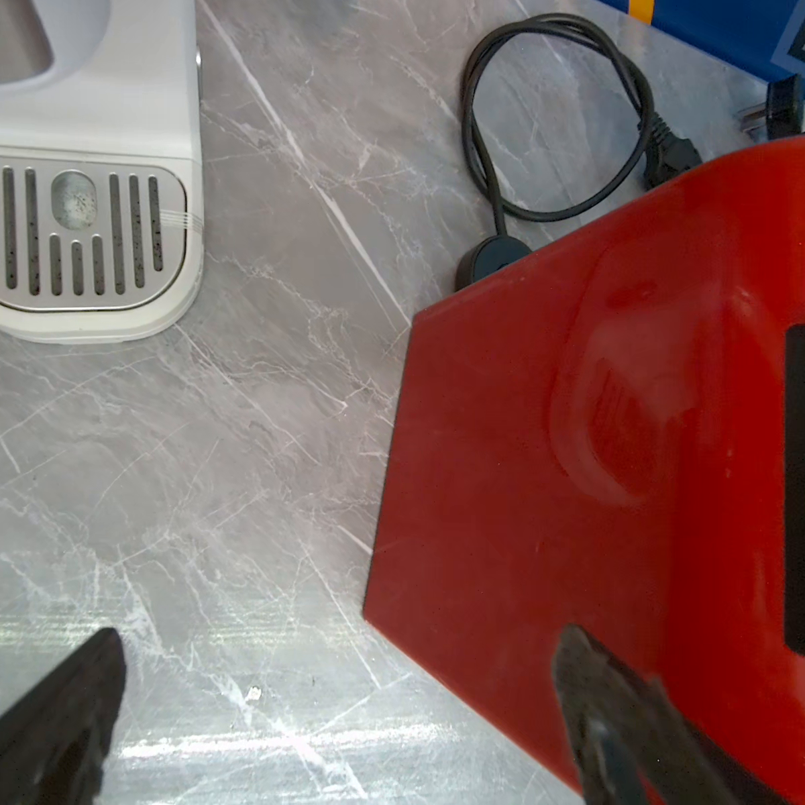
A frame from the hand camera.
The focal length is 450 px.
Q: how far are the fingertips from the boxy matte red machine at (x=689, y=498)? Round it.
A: roughly 10 cm
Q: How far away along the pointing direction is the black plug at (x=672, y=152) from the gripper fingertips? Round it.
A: roughly 33 cm
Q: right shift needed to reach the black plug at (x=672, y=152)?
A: yes
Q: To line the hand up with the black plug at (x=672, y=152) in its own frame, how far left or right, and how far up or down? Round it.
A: right: 26 cm; up: 9 cm
